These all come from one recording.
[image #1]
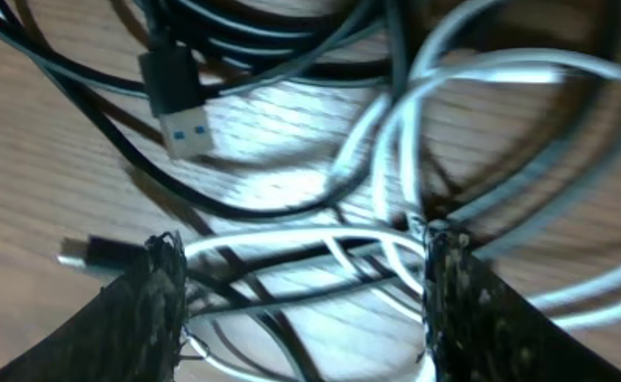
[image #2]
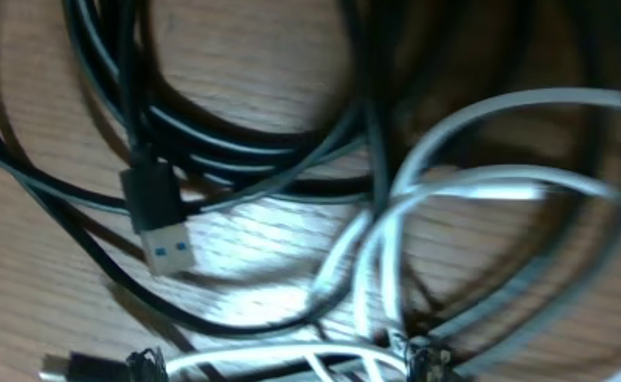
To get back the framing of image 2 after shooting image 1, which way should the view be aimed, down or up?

Up.

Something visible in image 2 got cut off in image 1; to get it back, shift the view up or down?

Up.

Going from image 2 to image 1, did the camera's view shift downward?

Yes.

